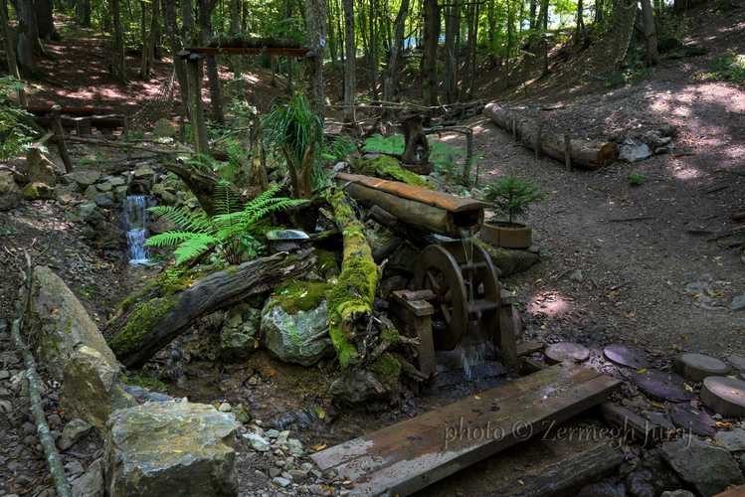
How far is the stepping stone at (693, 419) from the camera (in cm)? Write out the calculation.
Endpoints: (670, 409), (715, 430)
Actual size: about 43.3 cm
Apparent size = sqrt((715 - 670)^2 + (430 - 409)^2) = 50 px
Focal length: about 410 px
Depth = focal length * actual size / apparent size = 410 * 43.3 / 50 = 355.1 cm
